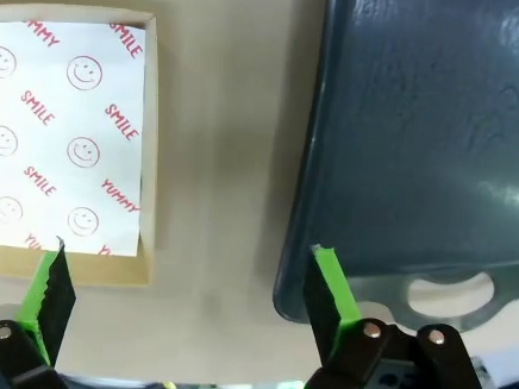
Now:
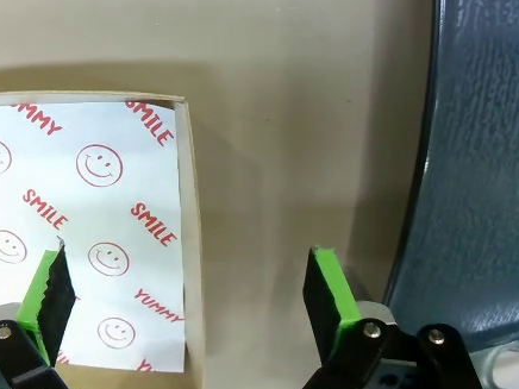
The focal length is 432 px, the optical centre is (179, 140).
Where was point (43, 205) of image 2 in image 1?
[36, 104]
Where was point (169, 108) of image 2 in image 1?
[141, 29]
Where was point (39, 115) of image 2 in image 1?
[43, 31]
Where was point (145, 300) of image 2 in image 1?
[109, 189]
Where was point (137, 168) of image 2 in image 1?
[113, 75]
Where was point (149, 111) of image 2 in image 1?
[126, 31]
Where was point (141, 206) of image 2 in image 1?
[113, 106]
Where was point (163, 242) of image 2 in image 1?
[128, 137]
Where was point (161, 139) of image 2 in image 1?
[133, 53]
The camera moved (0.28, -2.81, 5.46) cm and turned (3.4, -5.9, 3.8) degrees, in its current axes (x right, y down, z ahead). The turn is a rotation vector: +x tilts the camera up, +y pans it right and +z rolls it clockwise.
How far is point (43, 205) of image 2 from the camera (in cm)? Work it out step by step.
Match in image 1: (36, 104)
Lens distortion: too large to triangulate
Depth ≈ 17.0 cm
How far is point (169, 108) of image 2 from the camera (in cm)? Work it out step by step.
Match in image 1: (141, 29)
Lens distortion: small
With the camera's turn undone = (141, 29) rotated by (-3.4, 5.9, -3.8) degrees = (179, 58)
Parallax in y = 58 − 108 = -50 px
Pixels from centre = 58 − 140 = -82 px
Depth = (focal length × move down − pixels from centre × move ahead) ÷ parallax = (432 × (-2.81) − (-82) × 5.46) ÷ (-50) = (-1213.92 − (-447.72)) ÷ (-50) = -766.2 ÷ (-50) = 15.3 cm
